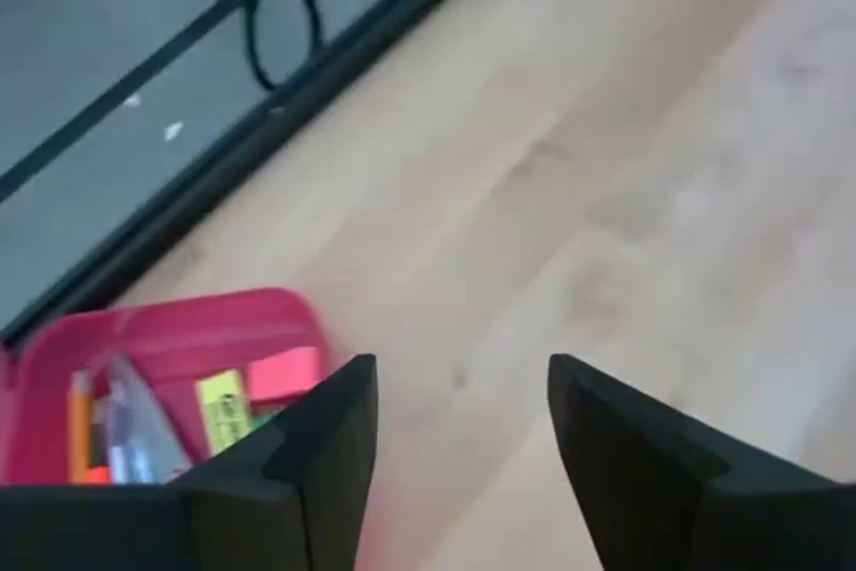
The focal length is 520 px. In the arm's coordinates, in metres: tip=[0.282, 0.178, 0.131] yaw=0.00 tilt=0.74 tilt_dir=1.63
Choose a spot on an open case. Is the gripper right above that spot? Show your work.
Open case: pixel (146, 389)
Going straight down, the gripper lands at: (458, 446)
Gap right in the image ≈ -0.151 m
Gap up in the image ≈ 0.027 m
Image right, in the arm's axes = (cos(yaw), sin(yaw)) = (cos(0.00), sin(0.00)) = (1.000, 0.000)
Image up, in the arm's axes = (-sin(yaw), cos(yaw)) = (0.000, 1.000)
Move = gap right × image right + gap up × image up = -0.151 × (1.000, 0.000) + 0.027 × (0.000, 1.000) = (-0.151, 0.027) m
Goal = tip + move = (0.282, 0.178) + (-0.151, 0.027) = (0.131, 0.205) m
Length of the move = √((-0.151)² + 0.027²) = 0.153 m
Lined up (within 0.02 m)? 0.153 ≥ 0.02, so no
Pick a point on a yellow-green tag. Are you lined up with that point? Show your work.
Yellow-green tag: pixel (225, 408)
Going straight down, the gripper lands at: (458, 446)
Gap right in the image ≈ -0.110 m
Gap up in the image ≈ 0.017 m
Image right, in the arm's axes = (cos(yaw), sin(yaw)) = (cos(0.00), sin(0.00)) = (1.000, 0.000)
Image up, in the arm's axes = (-sin(yaw), cos(yaw)) = (0.000, 1.000)
Move = gap right × image right + gap up × image up = -0.110 × (1.000, 0.000) + 0.017 × (0.000, 1.000) = (-0.110, 0.017) m
Goal = tip + move = (0.282, 0.178) + (-0.110, 0.017) = (0.172, 0.195) m
Length of the move = √((-0.110)² + 0.017²) = 0.111 m
Lined up (within 0.02 m)? 0.111 ≥ 0.02, so no
